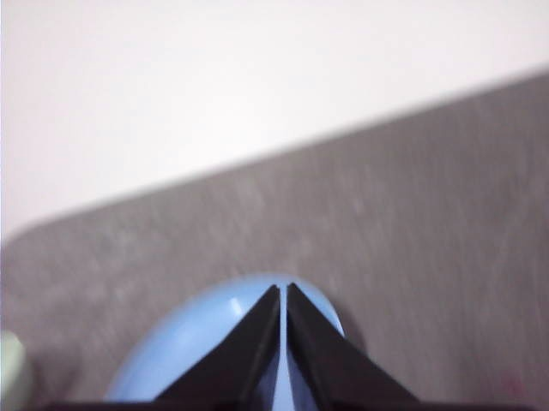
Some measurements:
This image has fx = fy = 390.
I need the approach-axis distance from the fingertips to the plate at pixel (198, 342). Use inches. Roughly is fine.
8 inches
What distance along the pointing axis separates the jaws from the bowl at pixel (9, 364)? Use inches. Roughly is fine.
7 inches
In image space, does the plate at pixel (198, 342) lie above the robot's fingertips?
no
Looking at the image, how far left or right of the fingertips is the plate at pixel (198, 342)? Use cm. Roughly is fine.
left 8 centimetres
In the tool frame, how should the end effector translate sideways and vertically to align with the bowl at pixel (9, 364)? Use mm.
left 254 millimetres / down 198 millimetres
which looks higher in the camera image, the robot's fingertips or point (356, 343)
the robot's fingertips
